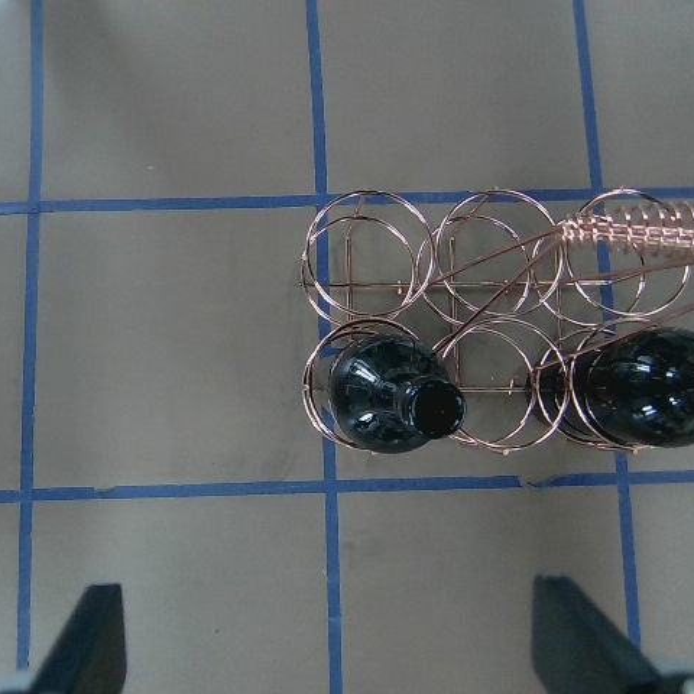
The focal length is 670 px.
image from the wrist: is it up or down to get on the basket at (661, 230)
Up
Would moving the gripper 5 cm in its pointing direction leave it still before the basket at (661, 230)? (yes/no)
Yes
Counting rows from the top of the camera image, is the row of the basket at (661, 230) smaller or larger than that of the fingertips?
Smaller
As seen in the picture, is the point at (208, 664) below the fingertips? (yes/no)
Yes
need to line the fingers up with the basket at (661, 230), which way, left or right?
Right
